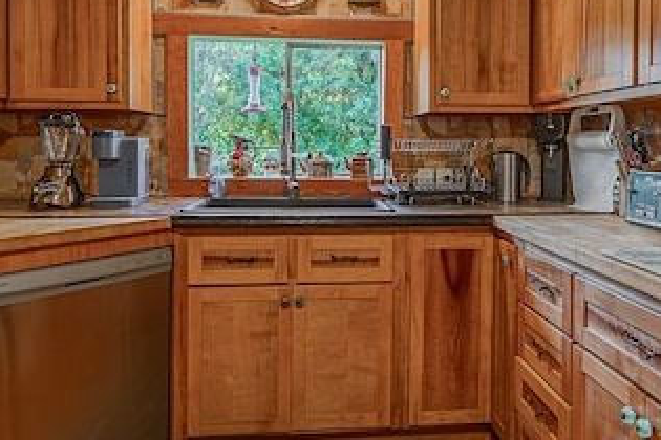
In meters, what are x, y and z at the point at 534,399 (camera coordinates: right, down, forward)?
(0.67, 0.57, 1.87)

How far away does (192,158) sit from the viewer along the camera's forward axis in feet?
9.12

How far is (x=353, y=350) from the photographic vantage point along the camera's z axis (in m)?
2.24

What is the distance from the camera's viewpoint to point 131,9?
2327 mm

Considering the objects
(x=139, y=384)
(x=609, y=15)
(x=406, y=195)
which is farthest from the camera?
(x=406, y=195)

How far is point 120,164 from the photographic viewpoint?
2329 millimetres

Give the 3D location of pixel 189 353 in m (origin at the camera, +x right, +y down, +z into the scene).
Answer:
(-0.51, 0.48, 2.22)

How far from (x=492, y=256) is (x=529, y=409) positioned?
554mm

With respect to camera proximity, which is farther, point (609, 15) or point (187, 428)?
point (187, 428)

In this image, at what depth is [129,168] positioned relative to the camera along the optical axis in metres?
2.34

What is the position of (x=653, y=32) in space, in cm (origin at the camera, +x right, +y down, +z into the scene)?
(97, -57, 156)

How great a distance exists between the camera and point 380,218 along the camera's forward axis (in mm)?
2140

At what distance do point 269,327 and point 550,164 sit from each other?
1493mm

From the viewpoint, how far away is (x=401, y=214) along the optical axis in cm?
215

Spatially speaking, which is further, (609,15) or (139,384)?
(139,384)

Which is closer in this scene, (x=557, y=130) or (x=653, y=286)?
(x=653, y=286)

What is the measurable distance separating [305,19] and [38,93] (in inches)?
47.2

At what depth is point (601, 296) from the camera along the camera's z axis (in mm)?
1398

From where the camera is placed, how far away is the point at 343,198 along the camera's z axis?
2753mm

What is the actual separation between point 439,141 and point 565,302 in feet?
4.41

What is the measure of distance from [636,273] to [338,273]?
45.8 inches

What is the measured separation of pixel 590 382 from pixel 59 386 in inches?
61.7

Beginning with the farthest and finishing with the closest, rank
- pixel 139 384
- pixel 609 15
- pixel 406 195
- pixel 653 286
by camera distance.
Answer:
pixel 406 195
pixel 139 384
pixel 609 15
pixel 653 286
